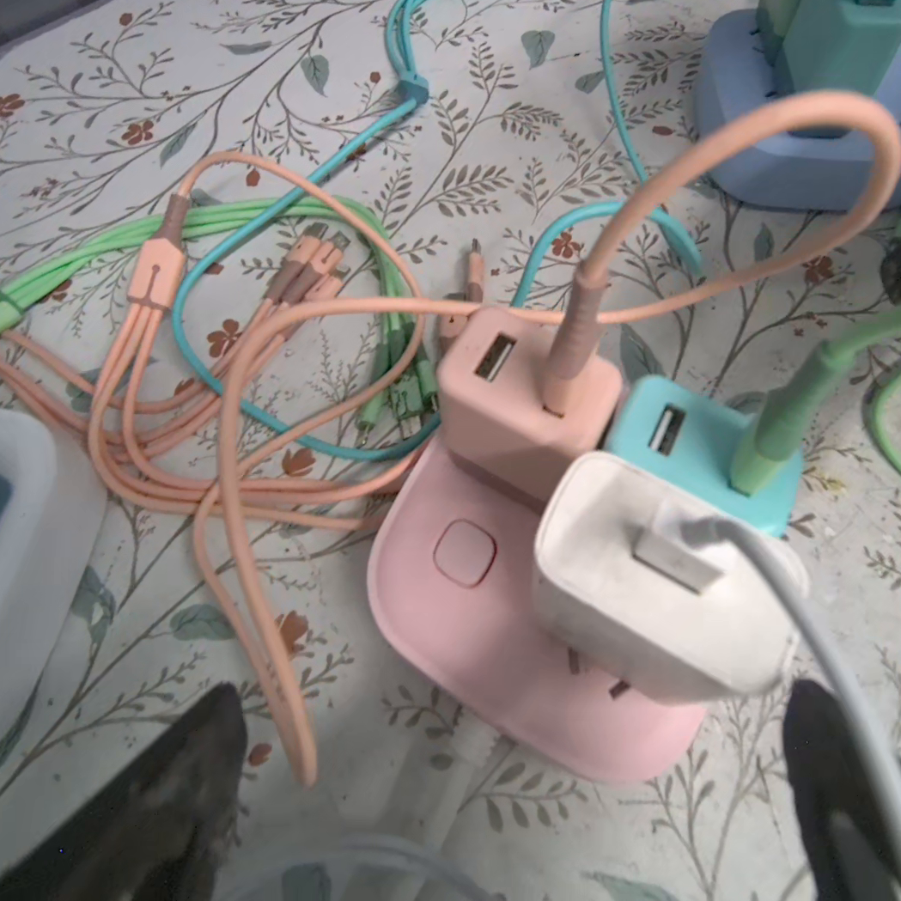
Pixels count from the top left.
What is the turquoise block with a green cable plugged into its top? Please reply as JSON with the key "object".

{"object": "USB charging adapter"}

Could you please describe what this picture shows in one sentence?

Several colourful charging cables and USB adapters, some plugged into a pink power strip, lie on a surface with a floral and leaf pattern, with dark gripper fingers at the bottom edges.

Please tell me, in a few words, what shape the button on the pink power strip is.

A square with rounded corners.

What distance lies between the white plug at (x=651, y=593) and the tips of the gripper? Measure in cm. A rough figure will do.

Looks like 3 cm.

